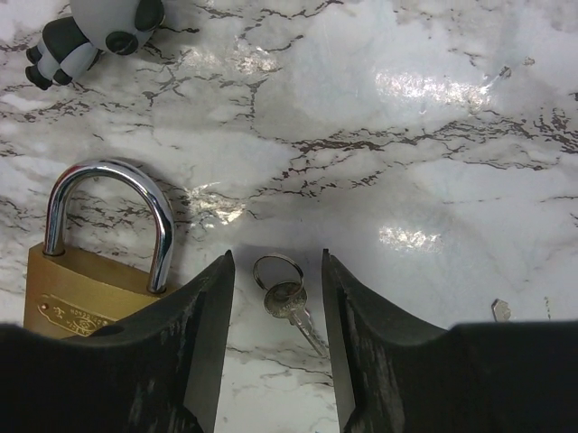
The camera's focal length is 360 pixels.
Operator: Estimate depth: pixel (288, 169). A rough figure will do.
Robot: about 0.14 m
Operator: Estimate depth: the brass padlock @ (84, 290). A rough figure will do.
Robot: about 0.15 m
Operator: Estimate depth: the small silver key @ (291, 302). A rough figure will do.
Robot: about 0.16 m
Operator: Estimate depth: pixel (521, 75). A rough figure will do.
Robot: about 0.12 m
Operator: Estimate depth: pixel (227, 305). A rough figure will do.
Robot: about 0.13 m
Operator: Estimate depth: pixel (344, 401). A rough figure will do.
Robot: about 0.09 m
